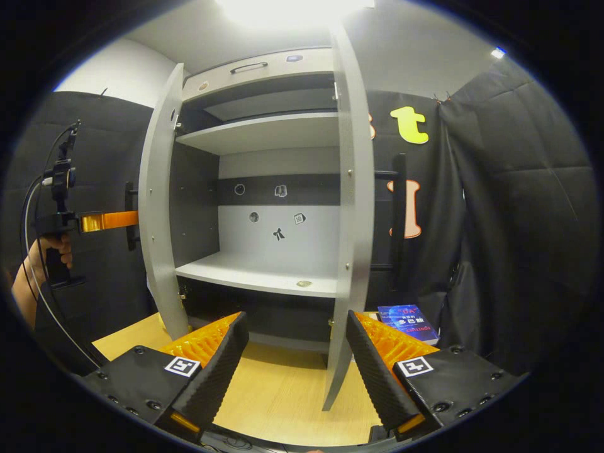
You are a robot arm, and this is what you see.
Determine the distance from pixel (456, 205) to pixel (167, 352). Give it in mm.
879 mm
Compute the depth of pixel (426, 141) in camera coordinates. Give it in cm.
61.9 cm
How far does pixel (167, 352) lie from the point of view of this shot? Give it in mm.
69 mm
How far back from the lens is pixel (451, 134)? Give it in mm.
579 mm
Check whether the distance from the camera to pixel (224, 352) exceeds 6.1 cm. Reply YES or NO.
YES
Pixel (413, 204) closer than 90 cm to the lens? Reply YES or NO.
YES
